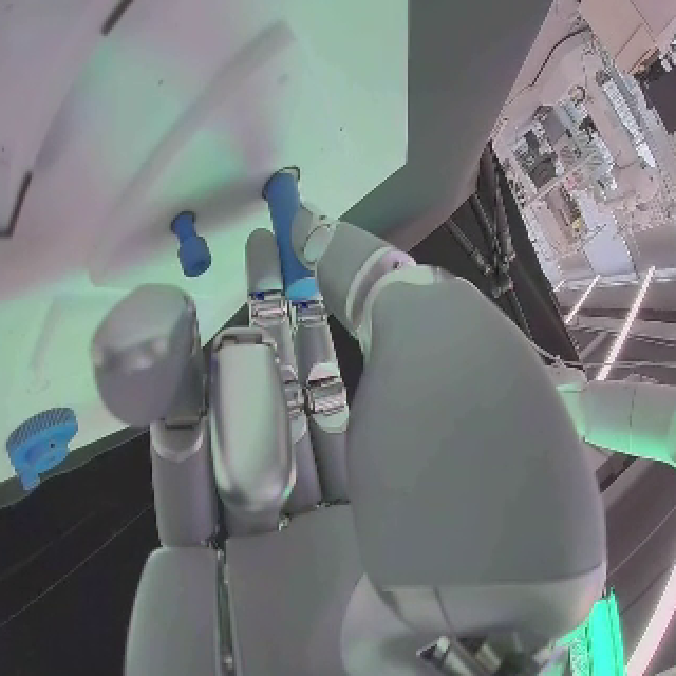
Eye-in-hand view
the spot at pixel <451, 210> depth from viewpoint ... 52.0 cm
range the blue peg at <286, 235> to the spot at pixel <465, 129> ... 21.6 cm
additional distance the spot at pixel <227, 239> beyond the spot at pixel <345, 81> ... 4.1 cm
distance from the spot at pixel <451, 210> to the spot at pixel <461, 165> ... 21.4 cm
depth of the blue peg at <286, 235> ... 12.5 cm
the spot at pixel <423, 134> distance from viewpoint ... 18.9 cm
which nearer the spot at pixel <243, 159> vs the spot at pixel <461, 165> ... the spot at pixel <243, 159>
